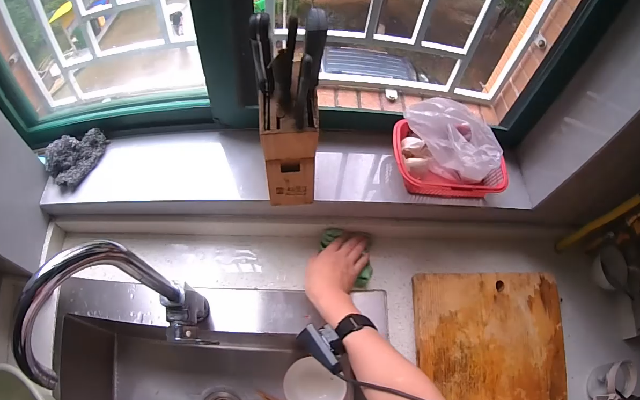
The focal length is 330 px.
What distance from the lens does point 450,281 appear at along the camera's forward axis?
20.93 inches

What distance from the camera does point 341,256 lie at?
1.723 ft

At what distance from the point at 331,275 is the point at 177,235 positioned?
1.019ft

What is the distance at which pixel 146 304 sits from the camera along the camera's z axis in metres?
0.518

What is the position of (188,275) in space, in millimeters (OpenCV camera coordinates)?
(-239, 130, 550)

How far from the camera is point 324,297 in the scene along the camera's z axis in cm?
44.9

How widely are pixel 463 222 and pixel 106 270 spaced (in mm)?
693

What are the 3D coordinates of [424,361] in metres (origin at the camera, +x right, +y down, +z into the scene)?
(0.163, 0.255, 0.459)

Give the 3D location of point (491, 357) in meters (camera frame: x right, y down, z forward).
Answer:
(0.288, 0.264, 0.458)

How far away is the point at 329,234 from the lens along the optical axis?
22.01 inches

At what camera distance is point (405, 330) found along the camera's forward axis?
0.524 meters

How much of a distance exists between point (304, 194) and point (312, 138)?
0.128 meters

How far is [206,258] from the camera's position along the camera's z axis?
580mm

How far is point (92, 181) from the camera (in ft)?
1.722

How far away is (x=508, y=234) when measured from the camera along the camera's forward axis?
0.589m

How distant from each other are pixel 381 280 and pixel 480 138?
302 mm
